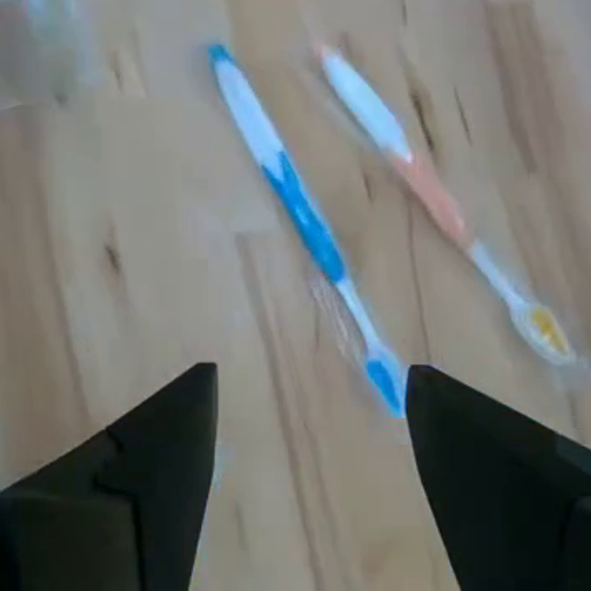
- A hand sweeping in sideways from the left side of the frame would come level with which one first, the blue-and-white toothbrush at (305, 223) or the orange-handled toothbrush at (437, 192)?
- the blue-and-white toothbrush
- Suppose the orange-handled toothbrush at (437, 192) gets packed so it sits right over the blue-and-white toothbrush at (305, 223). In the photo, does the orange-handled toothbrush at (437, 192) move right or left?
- left
